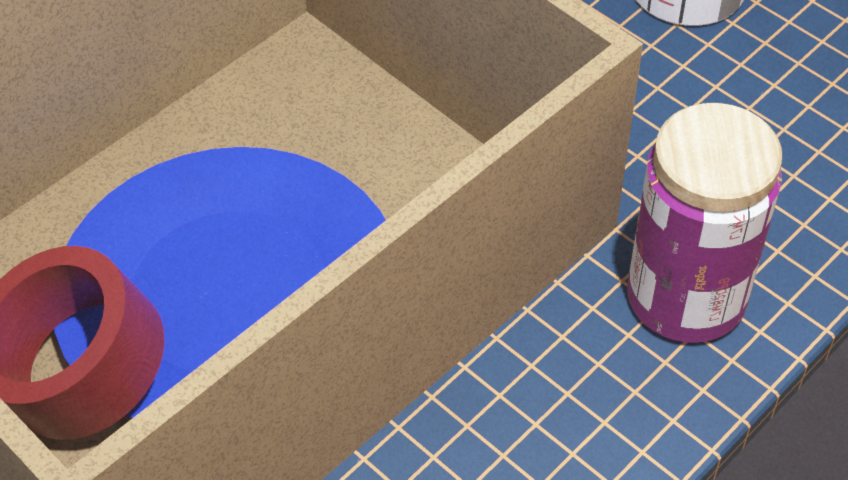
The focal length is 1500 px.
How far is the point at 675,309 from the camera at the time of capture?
2.912 feet

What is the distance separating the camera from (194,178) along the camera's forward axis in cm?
98.3

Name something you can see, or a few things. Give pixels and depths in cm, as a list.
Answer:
- jar (703, 221): 81.6 cm

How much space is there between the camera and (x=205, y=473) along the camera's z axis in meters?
0.756

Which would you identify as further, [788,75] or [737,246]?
[788,75]

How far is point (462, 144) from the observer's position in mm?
1012

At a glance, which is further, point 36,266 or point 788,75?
point 788,75

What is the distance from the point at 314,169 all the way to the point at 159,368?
0.172m

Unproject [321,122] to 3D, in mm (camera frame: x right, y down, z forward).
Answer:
(-70, -81, 1025)

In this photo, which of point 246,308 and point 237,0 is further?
point 237,0

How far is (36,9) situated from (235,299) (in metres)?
0.212

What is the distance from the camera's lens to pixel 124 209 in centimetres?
96.8

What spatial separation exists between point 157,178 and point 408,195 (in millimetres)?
165

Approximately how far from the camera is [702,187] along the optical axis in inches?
31.66

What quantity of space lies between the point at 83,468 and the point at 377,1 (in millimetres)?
434

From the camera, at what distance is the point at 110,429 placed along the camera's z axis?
0.885 m

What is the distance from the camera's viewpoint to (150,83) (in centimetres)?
100.8

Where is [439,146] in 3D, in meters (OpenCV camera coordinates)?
(0.010, -0.063, 1.011)
